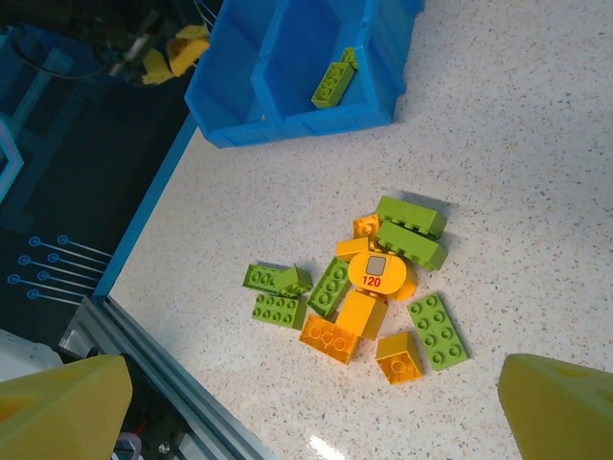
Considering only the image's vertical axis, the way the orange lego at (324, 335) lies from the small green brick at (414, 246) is down.
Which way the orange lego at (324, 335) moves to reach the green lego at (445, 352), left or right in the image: right.
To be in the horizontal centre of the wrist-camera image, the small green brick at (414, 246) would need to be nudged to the left.
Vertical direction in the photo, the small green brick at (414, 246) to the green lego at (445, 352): down.
